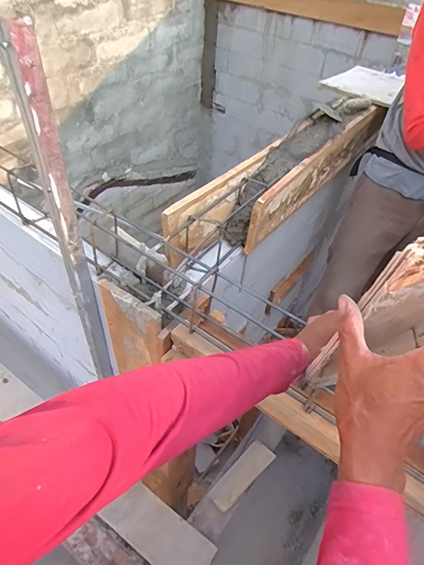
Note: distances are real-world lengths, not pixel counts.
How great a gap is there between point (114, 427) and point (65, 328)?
1144mm

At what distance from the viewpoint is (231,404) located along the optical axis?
16.45 inches

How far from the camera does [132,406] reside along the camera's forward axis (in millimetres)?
345

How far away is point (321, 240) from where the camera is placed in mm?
1668

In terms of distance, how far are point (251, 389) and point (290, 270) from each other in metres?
1.093

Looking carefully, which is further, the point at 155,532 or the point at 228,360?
the point at 155,532

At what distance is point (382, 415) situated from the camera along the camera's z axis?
297 millimetres

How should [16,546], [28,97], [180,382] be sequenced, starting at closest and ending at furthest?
[16,546], [180,382], [28,97]

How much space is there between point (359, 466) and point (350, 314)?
0.125 meters

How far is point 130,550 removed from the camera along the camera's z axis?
1172 millimetres

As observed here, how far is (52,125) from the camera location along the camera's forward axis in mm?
600

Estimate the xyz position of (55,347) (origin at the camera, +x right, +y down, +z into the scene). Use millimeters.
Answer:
(-634, 264, 1505)

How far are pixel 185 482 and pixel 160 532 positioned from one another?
0.447 m

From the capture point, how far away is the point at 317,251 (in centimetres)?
169.0

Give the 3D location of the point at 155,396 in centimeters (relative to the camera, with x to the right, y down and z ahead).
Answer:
(-5.6, 11.3, 36.5)

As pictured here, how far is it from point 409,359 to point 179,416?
0.717 ft

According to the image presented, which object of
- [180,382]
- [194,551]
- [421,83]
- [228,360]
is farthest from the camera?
[194,551]

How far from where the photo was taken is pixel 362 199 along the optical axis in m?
1.189

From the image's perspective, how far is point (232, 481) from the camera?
4.481 ft

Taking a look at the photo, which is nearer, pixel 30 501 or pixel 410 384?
pixel 30 501

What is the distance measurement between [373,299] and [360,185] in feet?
3.213

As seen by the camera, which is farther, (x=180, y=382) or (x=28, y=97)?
(x=28, y=97)

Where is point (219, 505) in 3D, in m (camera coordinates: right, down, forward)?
(0.026, 0.797, 1.324)
